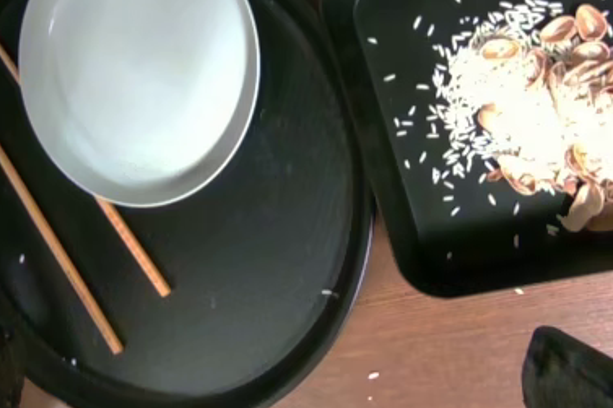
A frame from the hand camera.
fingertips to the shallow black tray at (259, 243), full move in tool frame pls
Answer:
Left 0.009 m, down 0.127 m and forward 0.225 m.
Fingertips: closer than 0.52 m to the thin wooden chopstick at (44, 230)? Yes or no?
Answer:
Yes.
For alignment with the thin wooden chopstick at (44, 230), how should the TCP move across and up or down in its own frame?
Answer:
Left 0.179 m and down 0.151 m.
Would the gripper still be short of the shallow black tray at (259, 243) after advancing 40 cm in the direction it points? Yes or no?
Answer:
No.
